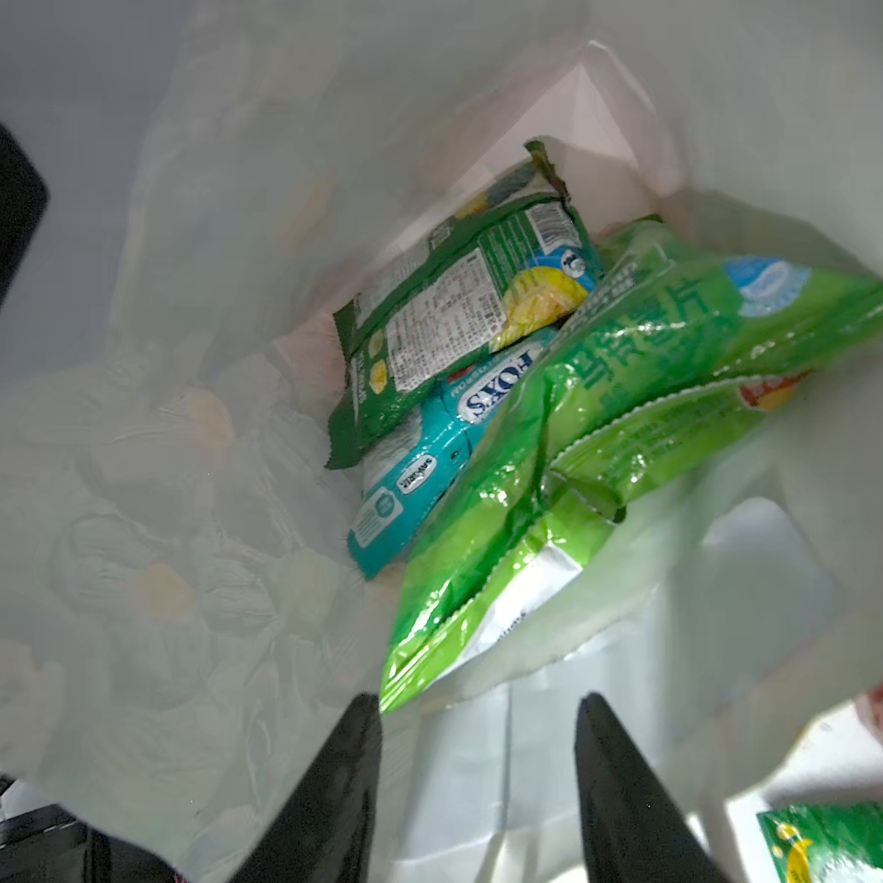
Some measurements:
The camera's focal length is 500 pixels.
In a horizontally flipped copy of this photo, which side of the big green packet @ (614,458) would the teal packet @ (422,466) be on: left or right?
right

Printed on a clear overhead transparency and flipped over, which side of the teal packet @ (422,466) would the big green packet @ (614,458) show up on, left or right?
left

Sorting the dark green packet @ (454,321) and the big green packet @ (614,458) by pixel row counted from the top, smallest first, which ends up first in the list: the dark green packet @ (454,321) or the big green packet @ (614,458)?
the dark green packet

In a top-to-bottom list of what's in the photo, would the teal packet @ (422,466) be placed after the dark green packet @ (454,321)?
yes

